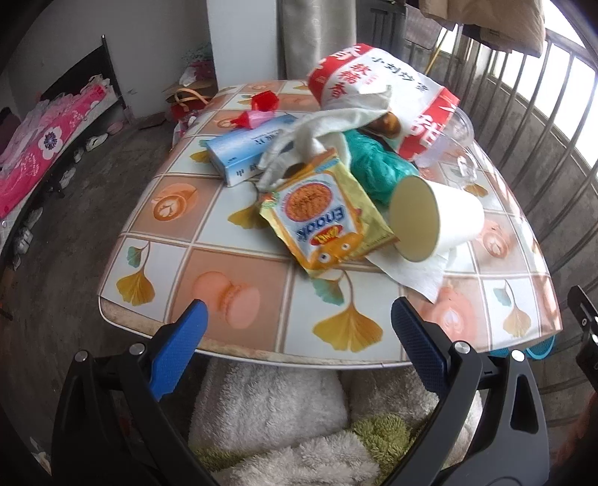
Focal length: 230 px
Prompt: So how far away from us is the table seen at 239,262 in this picture? Answer in centimetres.
Response: 19.7 cm

Prompt: How far apart, point to point, are the table seen at 239,262 and the snack packet seen at 325,221? Answer in centimetres.
Response: 8.3 cm

Prompt: Say which is nearer to the lens: the spot at 212,168 or the snack packet seen at 325,221.
Response: the snack packet seen at 325,221

Prompt: Depth estimate for the spot at 415,62, please. Answer in centimetres.
Response: 107.6 cm

